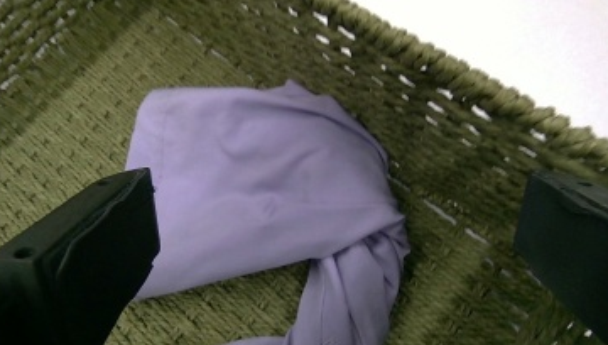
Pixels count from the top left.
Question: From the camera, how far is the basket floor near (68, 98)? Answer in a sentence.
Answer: From the viewpoint of this photo, the basket floor near (68, 98) is 27.4 centimeters away.

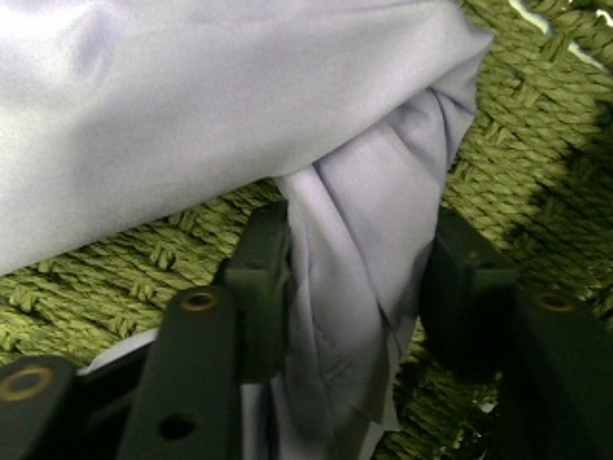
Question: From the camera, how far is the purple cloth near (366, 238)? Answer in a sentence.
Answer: From the viewpoint of this photo, the purple cloth near (366, 238) is 7.5 centimeters away.

